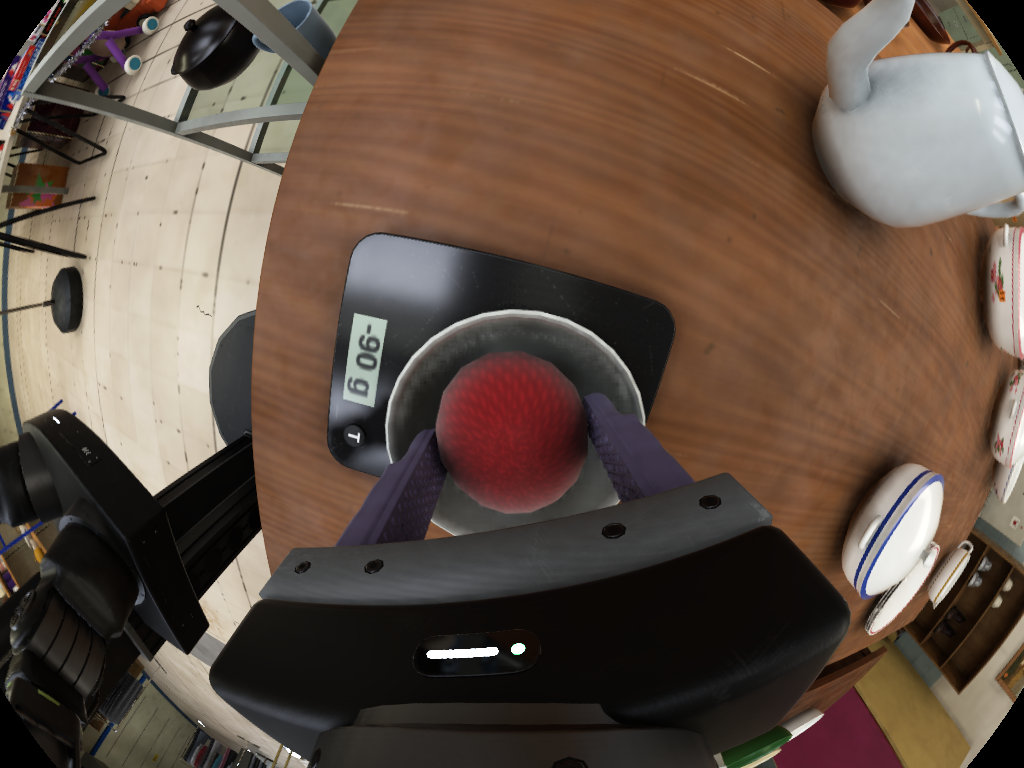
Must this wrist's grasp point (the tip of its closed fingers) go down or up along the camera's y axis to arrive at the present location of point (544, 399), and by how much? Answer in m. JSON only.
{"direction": "up", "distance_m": 0.019}

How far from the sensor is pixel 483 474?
0.484ft

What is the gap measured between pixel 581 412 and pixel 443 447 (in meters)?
0.065

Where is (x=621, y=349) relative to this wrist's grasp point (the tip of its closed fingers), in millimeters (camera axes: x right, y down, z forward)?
(69, -48, 37)

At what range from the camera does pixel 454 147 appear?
204 millimetres

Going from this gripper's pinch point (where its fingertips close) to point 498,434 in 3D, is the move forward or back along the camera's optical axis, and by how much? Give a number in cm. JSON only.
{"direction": "back", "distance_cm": 4.1}

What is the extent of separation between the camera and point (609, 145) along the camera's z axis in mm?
202

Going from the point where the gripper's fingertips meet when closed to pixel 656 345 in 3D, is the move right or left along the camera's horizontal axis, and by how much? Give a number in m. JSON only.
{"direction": "right", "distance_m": 0.093}

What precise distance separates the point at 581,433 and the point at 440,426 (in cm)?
6.4

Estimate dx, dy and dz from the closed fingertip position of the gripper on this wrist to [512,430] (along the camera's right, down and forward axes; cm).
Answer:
(-0.1, -0.7, -4.1)

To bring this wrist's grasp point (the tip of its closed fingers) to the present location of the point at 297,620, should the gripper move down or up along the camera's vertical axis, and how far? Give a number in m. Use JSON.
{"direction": "down", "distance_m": 0.020}

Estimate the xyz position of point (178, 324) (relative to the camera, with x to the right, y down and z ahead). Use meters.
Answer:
(-1.432, -0.256, 1.053)

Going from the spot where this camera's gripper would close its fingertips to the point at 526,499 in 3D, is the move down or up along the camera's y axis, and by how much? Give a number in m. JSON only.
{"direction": "down", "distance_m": 0.026}

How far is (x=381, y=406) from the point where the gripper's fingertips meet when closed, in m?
0.101

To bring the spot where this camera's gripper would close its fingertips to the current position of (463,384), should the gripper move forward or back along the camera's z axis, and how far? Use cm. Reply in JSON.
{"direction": "back", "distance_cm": 2.9}

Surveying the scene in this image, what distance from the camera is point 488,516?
0.206 m

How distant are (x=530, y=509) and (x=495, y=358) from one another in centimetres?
7.2

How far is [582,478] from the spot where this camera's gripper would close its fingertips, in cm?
5.9

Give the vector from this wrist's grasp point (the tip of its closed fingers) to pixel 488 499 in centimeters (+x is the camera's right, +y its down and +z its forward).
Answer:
(-1.1, 2.6, -2.9)

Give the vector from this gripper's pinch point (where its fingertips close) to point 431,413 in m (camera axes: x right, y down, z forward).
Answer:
(-0.049, -0.008, 0.025)
